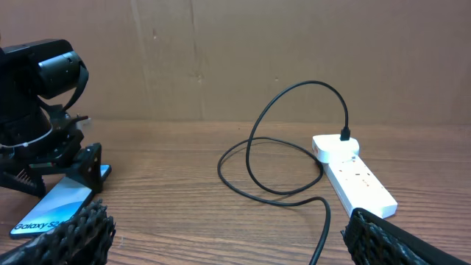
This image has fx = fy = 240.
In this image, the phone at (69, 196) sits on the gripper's left.
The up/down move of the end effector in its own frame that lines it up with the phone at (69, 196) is 17.8 cm down.
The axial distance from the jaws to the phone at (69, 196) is 22.5 cm.
